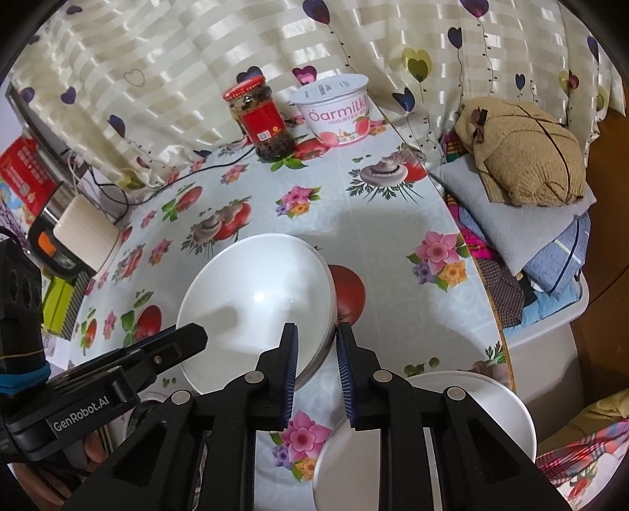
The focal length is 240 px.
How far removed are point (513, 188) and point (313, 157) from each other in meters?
0.325

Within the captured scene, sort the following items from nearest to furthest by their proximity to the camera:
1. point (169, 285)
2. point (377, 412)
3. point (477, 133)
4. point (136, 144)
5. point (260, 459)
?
point (377, 412) → point (260, 459) → point (169, 285) → point (477, 133) → point (136, 144)

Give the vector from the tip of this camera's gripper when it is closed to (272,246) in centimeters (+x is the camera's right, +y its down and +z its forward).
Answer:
(-2.9, -5.1, 3.3)

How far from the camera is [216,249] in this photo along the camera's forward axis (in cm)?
28.4

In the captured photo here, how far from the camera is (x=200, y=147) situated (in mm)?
442

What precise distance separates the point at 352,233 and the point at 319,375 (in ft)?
0.428

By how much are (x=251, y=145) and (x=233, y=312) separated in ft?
1.226

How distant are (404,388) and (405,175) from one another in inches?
9.12

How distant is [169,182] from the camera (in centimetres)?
50.0

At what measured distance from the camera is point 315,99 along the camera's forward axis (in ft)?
0.845

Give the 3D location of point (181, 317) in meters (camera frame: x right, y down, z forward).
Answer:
(-0.094, 0.036, 0.150)

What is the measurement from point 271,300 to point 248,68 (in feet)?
1.263

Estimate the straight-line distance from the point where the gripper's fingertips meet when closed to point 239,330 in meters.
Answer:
0.072

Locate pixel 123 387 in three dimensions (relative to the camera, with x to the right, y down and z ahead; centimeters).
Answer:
(-7.9, 5.0, 6.8)

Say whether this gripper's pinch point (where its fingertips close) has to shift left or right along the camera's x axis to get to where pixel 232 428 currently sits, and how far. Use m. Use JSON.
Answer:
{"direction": "left", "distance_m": 0.024}

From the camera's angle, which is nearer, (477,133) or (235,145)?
(477,133)

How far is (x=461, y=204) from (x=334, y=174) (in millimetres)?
314

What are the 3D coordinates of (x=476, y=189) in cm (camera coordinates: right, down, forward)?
(30.7, -14.8, 36.6)

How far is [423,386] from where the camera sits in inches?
3.61

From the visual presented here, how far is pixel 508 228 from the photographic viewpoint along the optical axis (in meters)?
0.319

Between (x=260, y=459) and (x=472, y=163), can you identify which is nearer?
(x=260, y=459)

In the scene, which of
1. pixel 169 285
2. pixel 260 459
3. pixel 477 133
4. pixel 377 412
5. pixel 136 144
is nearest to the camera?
pixel 377 412

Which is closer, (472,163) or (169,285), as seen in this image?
(169,285)

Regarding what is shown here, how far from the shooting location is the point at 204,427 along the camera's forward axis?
2.45 inches

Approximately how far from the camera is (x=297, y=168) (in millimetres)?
318

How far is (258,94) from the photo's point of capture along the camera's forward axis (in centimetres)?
25.5

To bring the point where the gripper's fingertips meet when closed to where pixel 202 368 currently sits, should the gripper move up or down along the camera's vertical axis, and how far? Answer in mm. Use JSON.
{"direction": "down", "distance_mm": 30}
